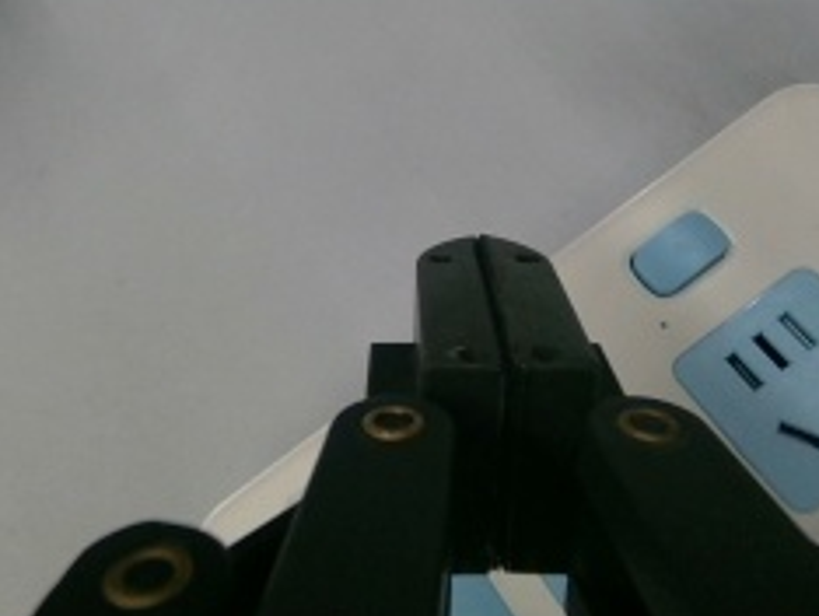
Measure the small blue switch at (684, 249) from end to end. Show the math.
True span ~ 1.9 cm
Edge pixels: (641, 282), (717, 225)
Span in pixels = sqrt((717 - 641)**2 + (282 - 225)**2) = 95 px
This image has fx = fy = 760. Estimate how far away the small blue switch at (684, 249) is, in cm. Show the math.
Distance from the camera = focal length * true span / span in pixels = 760 * 1.9 / 95 = 15.2 cm
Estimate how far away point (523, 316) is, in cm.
8.3
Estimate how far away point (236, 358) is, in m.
0.199
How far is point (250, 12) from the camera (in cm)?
24.1
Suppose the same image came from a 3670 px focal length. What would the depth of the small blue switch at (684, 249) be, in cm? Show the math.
Distance from the camera = focal length * true span / span in pixels = 3670 * 1.9 / 95 = 73.4 cm
